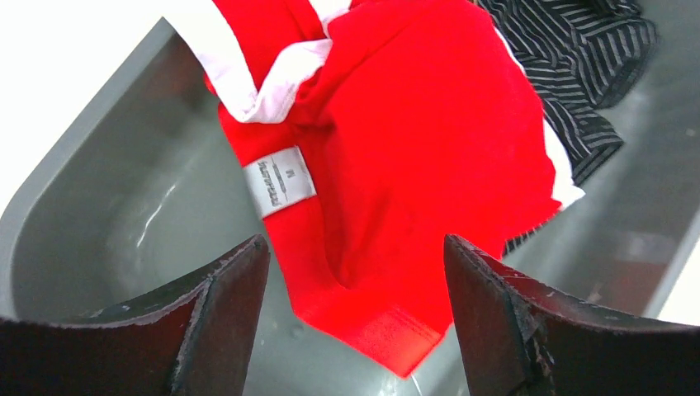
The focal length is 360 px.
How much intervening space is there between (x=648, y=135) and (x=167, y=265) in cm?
29.9

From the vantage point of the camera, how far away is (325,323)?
18.1 centimetres

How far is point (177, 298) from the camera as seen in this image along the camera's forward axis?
83mm

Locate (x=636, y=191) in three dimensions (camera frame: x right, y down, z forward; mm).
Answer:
(169, -4, 212)

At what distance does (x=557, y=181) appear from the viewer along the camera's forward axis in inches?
8.35

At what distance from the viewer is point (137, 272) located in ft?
0.617

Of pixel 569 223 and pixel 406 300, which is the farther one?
pixel 569 223

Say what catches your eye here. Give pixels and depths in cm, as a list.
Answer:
- grey bin [124,207]: 17.9 cm
- black striped garment [570,58]: 21.7 cm
- red underwear [413,148]: 15.2 cm

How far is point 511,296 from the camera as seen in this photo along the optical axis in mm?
86

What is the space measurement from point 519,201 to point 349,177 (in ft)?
0.336

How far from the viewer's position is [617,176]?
0.226 m

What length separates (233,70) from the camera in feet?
0.520

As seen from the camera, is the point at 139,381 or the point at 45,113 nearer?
the point at 139,381

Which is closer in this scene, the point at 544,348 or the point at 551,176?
the point at 544,348

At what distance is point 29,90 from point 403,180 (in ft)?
0.687

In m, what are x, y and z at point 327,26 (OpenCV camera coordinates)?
(-0.013, -0.077, 0.160)

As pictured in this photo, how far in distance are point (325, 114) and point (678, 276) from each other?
18.6cm

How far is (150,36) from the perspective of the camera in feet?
0.470
